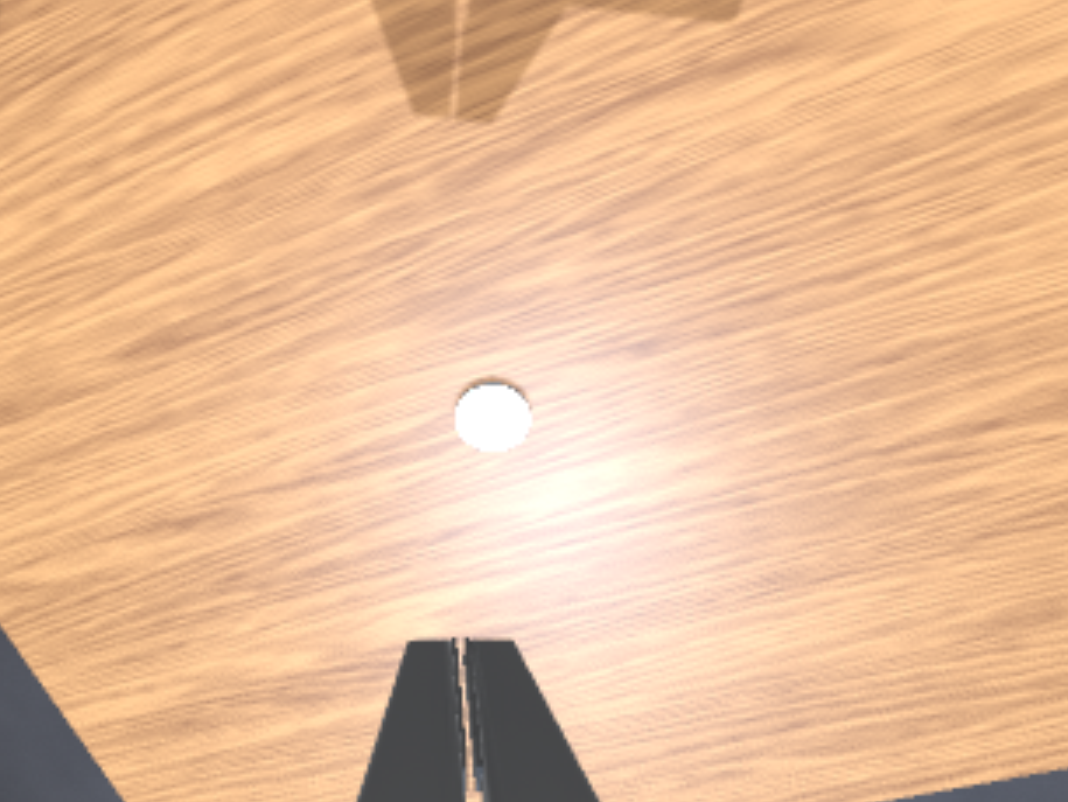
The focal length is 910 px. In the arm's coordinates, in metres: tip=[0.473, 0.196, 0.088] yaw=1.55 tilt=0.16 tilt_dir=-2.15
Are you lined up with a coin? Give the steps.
Coin: pixel (491, 418)
Where the gripper would land: (484, 381)
Gap right in the picture ~ 0.002 m
Gap up in the picture ~ -0.009 m
Picture right, in the arm's axes = (cos(yaw), sin(yaw)) = (cos(1.55), sin(1.55)) = (0.021, 1.000)
Picture up, in the arm's axes = (-sin(yaw), cos(yaw)) = (-1.000, 0.021)
Move = gap right * picture right + gap up * picture up = 0.002 * (0.021, 1.000) + (-0.009) * (-1.000, 0.021) = (0.009, 0.002) m
Goal = tip + move = (0.473, 0.196) + (0.009, 0.002) = (0.482, 0.198) m
Length of the move = sqrt(0.009**2 + 0.002**2) = 0.009 m
Lined up (within 0.02 m)? 0.009 < 0.02, so yes
